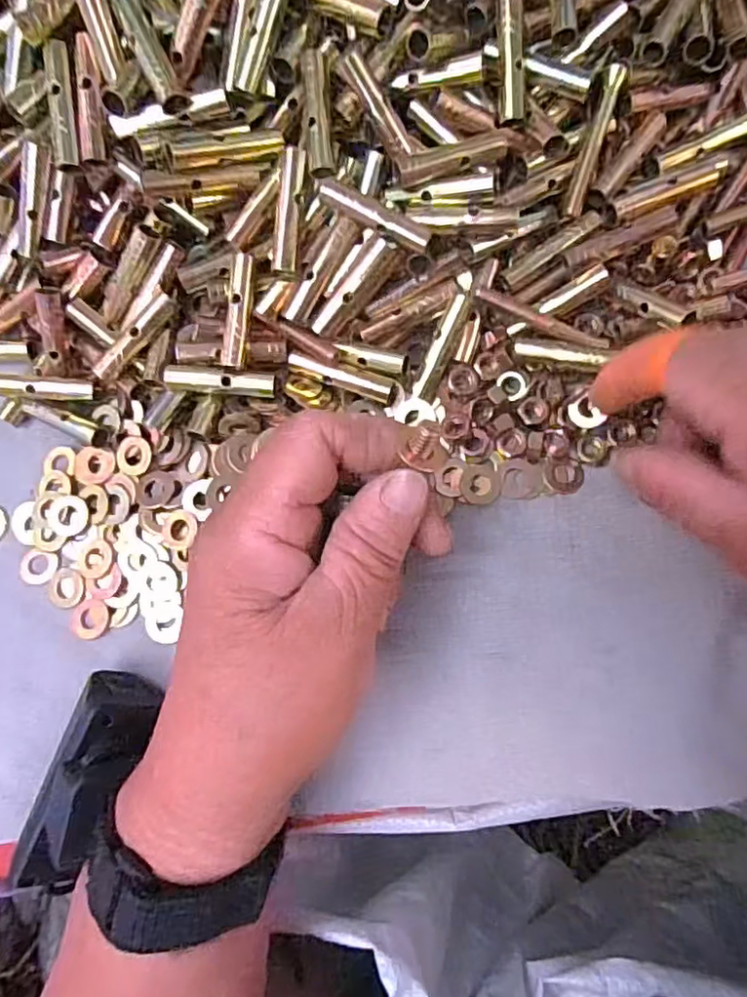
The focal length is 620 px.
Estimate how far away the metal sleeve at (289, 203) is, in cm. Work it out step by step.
Edges: (293, 145), (283, 277)
Real span ≈ 4.9 cm
Span in pixels = √((293 − 283)² + (277 − 145)²) = 132 px
Depth = focal length × real span / span in pixels = 620 × 4.9 / 132 = 23.0 cm
